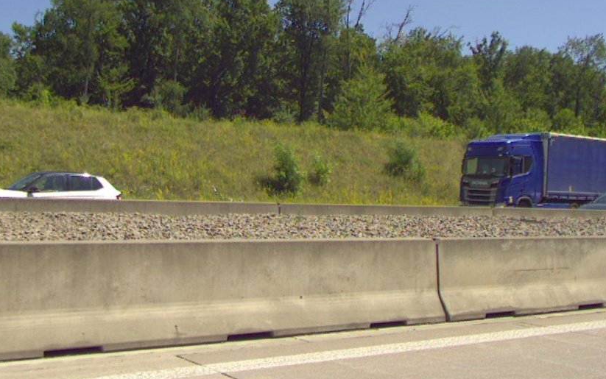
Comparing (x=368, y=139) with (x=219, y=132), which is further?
(x=368, y=139)

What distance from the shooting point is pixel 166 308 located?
23.8 ft

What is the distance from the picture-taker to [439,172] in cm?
5027

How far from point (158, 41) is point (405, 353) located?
6816 cm

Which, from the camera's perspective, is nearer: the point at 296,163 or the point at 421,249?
the point at 421,249

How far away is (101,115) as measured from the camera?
1502 inches

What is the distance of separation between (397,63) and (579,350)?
76159mm

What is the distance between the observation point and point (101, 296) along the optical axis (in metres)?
6.87

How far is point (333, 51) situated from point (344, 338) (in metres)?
67.1

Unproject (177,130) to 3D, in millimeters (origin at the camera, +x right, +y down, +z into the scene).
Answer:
(-7077, -3167, 39971)

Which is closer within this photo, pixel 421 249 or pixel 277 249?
pixel 277 249

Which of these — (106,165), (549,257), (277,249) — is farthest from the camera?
(106,165)

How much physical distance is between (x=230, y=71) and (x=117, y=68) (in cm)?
1281

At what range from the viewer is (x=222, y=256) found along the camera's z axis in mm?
7761

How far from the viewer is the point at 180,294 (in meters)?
7.42

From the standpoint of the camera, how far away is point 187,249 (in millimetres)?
7515

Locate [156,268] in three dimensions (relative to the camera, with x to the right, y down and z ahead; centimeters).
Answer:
(-150, 78, 725)

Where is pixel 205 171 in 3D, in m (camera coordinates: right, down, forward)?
(-5.11, -0.91, 37.29)

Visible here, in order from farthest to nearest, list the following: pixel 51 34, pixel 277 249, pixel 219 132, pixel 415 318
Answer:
1. pixel 51 34
2. pixel 219 132
3. pixel 415 318
4. pixel 277 249

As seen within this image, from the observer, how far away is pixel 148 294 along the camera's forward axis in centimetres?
718

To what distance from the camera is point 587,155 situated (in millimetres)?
37086

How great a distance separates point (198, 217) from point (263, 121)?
117 ft

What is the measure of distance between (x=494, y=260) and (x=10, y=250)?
6.74m
